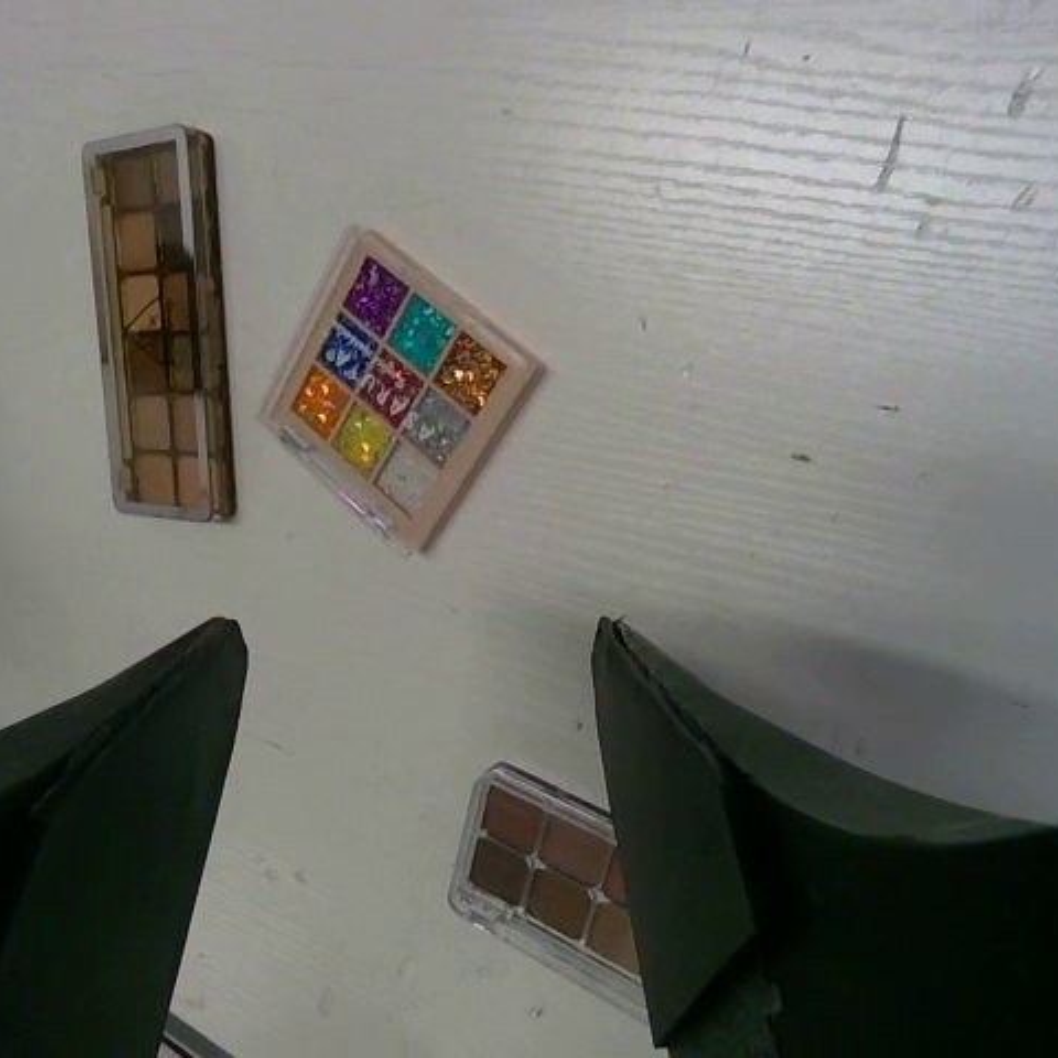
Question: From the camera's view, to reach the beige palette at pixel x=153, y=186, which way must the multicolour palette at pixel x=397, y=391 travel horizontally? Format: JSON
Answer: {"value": "left"}

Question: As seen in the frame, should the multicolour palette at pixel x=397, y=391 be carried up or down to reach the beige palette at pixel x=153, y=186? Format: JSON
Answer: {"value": "up"}

